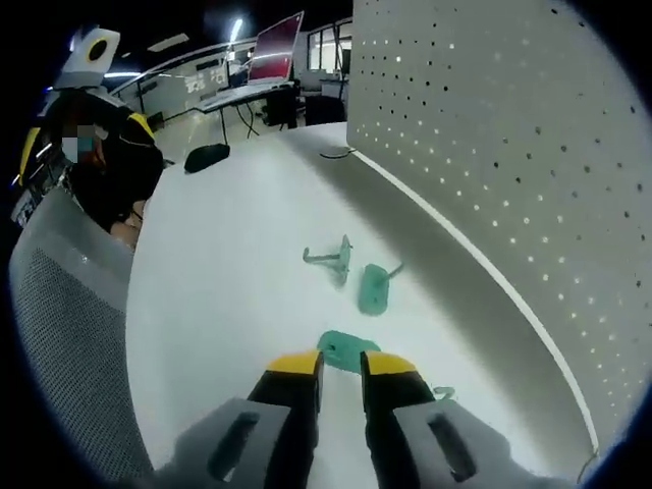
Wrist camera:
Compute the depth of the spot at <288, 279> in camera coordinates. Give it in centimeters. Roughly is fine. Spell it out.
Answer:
eighteen centimetres
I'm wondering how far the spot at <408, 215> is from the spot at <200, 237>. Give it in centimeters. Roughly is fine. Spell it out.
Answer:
twenty-five centimetres
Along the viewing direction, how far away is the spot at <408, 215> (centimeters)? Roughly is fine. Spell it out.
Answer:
twenty-five centimetres
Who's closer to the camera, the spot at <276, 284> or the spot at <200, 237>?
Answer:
the spot at <276, 284>
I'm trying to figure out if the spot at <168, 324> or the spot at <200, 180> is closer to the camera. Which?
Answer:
the spot at <168, 324>
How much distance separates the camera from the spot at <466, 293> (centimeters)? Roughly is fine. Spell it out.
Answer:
eighteen centimetres
